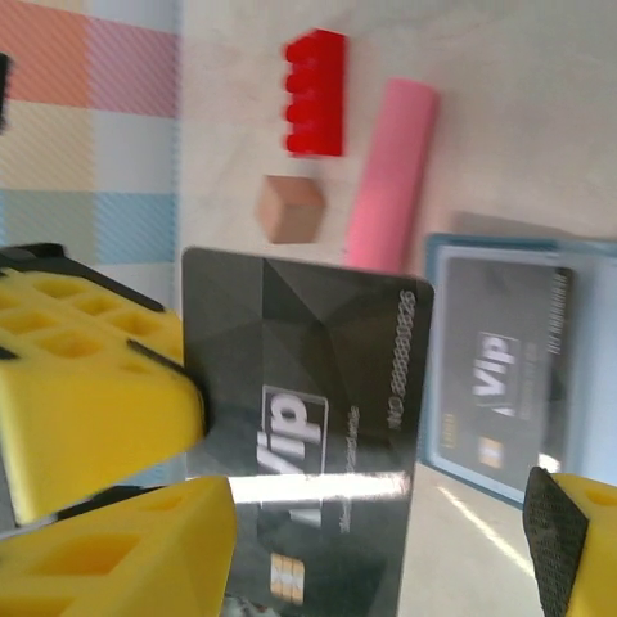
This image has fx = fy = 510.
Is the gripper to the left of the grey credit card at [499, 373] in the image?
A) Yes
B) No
A) Yes
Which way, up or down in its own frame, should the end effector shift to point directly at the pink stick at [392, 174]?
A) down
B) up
B) up
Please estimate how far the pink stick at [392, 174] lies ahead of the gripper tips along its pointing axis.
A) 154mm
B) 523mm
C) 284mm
A) 154mm
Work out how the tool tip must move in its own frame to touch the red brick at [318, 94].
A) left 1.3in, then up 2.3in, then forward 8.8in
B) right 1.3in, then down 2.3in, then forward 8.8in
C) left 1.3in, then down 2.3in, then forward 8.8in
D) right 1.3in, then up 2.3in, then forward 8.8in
A) left 1.3in, then up 2.3in, then forward 8.8in
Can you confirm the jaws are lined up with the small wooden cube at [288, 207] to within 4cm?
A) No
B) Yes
A) No
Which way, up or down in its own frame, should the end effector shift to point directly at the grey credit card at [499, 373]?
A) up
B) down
B) down
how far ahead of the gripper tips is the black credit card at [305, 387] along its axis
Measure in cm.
1.7cm
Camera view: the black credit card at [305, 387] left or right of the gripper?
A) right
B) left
B) left
